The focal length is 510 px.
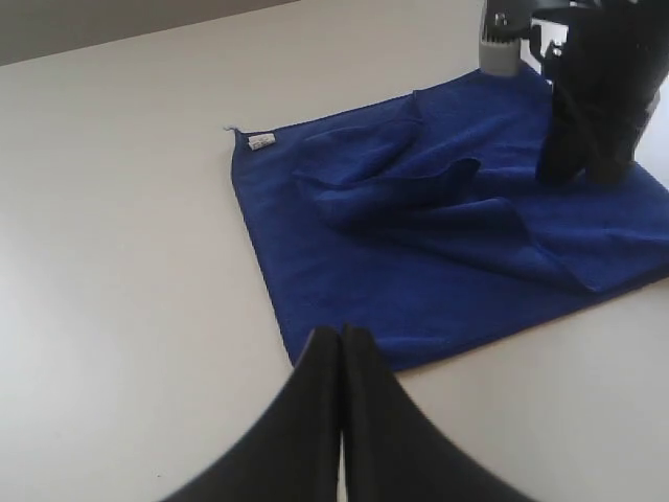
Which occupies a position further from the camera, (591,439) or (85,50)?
(85,50)

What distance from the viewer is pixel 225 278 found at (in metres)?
0.411

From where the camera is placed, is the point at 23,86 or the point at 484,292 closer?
the point at 484,292

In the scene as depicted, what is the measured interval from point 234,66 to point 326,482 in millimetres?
627

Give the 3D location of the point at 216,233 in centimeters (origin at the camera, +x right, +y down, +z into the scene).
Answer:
(-10.0, 0.5, 44.4)

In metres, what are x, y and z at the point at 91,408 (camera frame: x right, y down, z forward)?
(-0.159, 0.119, 0.343)

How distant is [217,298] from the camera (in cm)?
39.8

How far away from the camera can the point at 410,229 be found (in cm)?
41.9

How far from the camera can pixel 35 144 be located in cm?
55.0

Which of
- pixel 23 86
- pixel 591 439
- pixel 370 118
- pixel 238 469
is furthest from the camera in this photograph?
pixel 23 86

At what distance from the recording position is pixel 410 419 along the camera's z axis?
0.079 meters

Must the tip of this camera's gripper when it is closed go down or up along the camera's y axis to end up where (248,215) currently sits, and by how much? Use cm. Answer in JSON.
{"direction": "up", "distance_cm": 4.2}

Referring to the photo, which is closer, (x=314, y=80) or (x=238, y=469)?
(x=238, y=469)

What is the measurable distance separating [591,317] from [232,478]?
35.8 cm

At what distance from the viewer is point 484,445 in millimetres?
310

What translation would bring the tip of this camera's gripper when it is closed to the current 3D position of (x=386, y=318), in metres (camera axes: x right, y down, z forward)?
(0.036, 0.033, 0.246)

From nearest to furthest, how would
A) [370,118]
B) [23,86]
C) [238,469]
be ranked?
[238,469]
[370,118]
[23,86]

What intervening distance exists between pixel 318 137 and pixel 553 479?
340mm

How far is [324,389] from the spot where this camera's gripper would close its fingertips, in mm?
32

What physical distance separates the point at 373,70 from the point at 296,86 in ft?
0.306

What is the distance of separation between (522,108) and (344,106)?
181 millimetres

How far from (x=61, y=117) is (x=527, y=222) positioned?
1.651 ft

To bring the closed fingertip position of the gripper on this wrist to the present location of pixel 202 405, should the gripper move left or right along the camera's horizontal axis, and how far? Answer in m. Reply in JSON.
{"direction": "left", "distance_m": 0.087}

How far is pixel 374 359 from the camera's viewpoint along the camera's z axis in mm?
97

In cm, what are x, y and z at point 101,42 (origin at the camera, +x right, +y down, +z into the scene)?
(-30.8, -24.7, 69.2)

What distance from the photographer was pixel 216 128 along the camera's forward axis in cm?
54.9

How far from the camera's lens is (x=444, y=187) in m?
0.426
